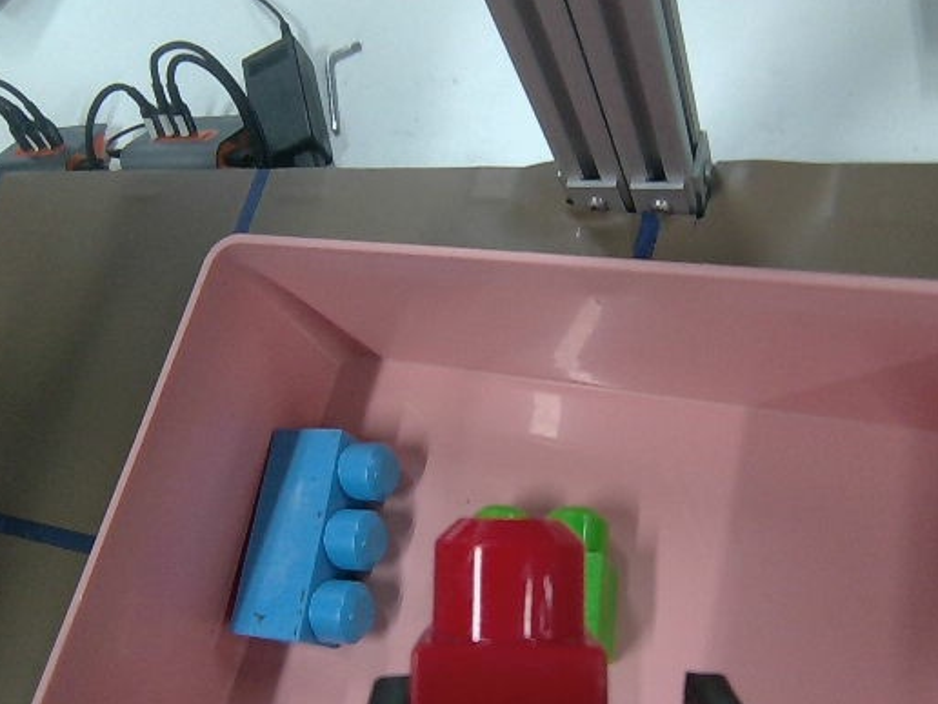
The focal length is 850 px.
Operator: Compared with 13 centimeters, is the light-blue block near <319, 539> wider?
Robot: no
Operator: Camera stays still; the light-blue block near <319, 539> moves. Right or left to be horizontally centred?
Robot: right
